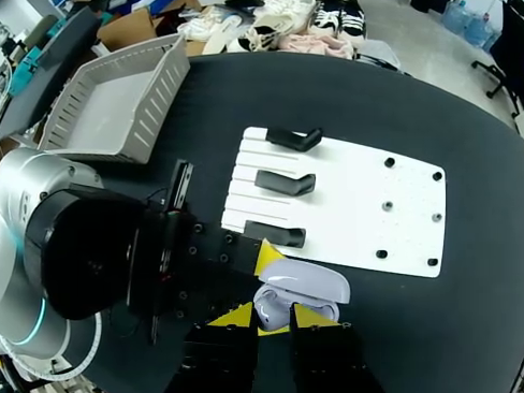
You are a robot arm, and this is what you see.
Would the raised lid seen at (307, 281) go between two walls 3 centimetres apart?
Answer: yes
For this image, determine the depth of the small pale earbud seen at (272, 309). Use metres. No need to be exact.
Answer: I'd estimate 0.11 metres.
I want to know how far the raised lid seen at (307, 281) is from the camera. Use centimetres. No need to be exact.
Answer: Somewhere near 11 centimetres.
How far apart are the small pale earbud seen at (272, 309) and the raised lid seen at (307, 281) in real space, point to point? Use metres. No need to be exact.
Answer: roughly 0.02 metres
